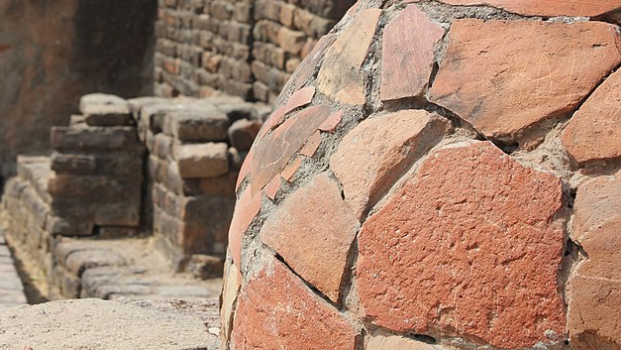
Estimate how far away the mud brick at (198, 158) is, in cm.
544.1
